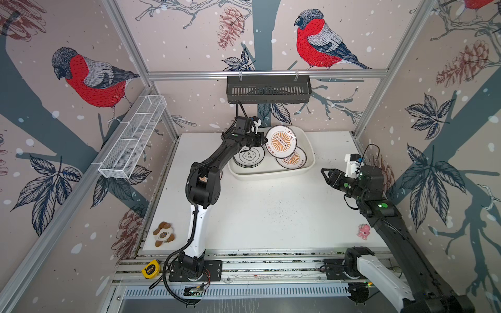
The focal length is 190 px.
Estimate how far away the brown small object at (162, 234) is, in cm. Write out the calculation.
Actual size: about 8.8 cm
Endpoints: (159, 224), (166, 243)
Size in the image = sqrt((166 - 159)^2 + (243 - 224)^2) = 20 px
Distance = focal length * actual size / size in the image = 190 * 8.8 / 20 = 83.6 cm
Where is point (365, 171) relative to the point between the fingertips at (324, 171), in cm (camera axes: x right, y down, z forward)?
5.5, -2.2, -19.5
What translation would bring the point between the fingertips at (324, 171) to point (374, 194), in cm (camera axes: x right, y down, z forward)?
7.7, 4.7, -20.2
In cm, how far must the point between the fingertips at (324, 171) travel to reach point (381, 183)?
23.4
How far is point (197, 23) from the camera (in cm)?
80.3
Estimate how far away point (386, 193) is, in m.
0.992
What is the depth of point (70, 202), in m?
0.552
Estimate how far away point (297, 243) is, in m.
0.815
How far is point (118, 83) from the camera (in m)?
0.791
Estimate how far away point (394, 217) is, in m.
0.518
